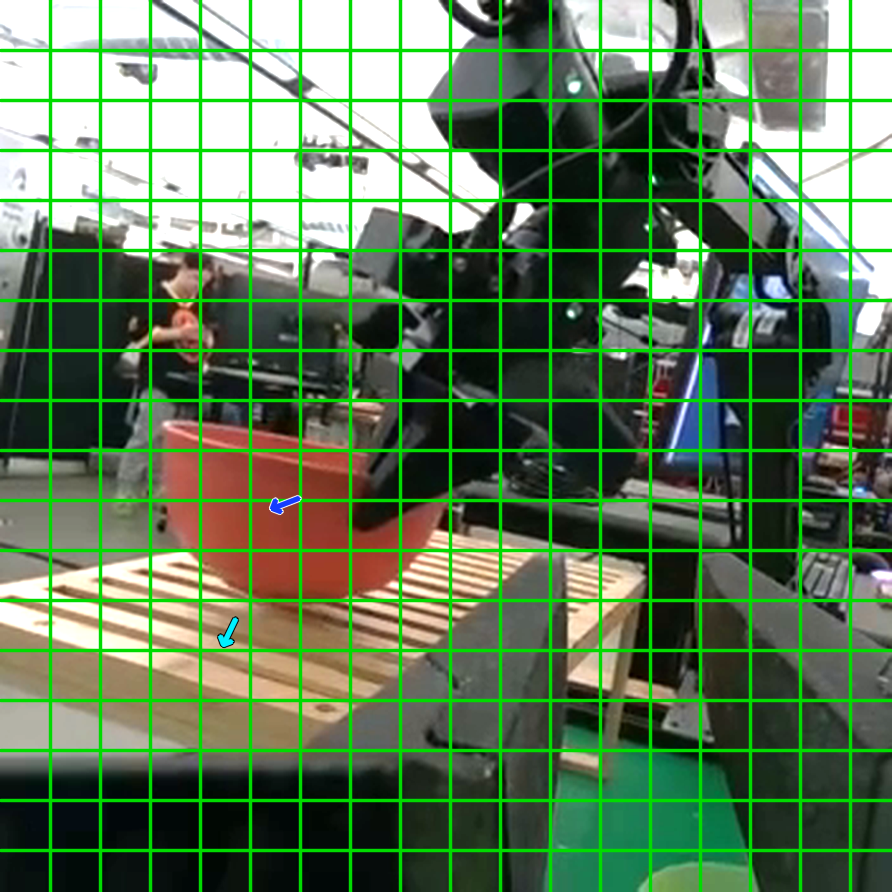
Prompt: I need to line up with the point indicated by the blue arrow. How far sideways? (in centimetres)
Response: 13.6 cm to the left.

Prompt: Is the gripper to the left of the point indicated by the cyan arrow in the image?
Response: No.

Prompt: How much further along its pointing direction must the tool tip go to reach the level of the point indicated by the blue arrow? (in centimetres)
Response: Approximately 22.8 cm.

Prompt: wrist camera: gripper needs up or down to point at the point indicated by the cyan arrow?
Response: Down.

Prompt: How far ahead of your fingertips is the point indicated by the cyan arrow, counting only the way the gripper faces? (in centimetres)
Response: Approximately 21.2 cm.

